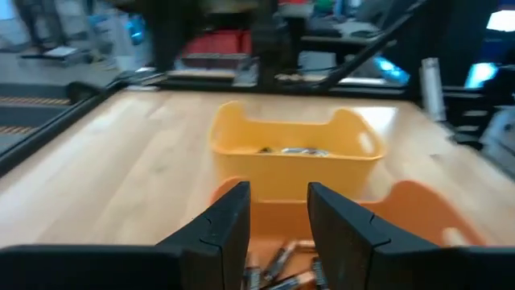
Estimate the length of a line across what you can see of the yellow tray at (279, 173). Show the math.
True size ≈ 17.5 cm
Edge pixels: (212, 149), (379, 159)
Size in the image = √((379 − 212)² + (159 − 149)²) = 167 px
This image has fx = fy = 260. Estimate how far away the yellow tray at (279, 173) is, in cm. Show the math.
Distance = focal length × true size / size in the image = 260 × 17.5 / 167 = 27.2 cm
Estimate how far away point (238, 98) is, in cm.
61.7
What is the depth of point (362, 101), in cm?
63.3
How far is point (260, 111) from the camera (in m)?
0.559
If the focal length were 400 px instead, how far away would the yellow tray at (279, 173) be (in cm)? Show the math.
Distance = focal length × true size / size in the image = 400 × 17.5 / 167 = 41.9 cm
